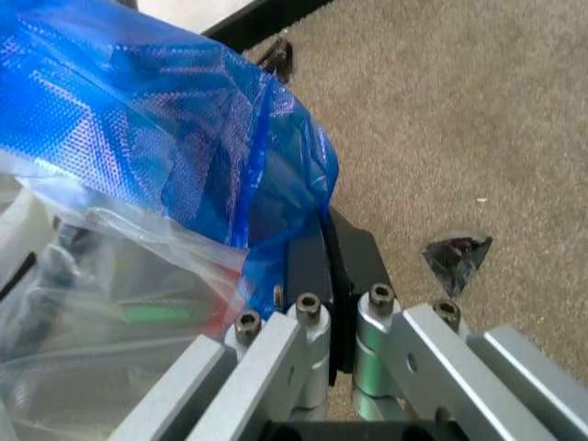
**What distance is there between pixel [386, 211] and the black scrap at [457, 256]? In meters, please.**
Roughly 0.079 m.

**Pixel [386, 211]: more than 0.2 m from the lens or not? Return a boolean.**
True

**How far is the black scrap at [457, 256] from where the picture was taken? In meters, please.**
Roughly 0.294 m.

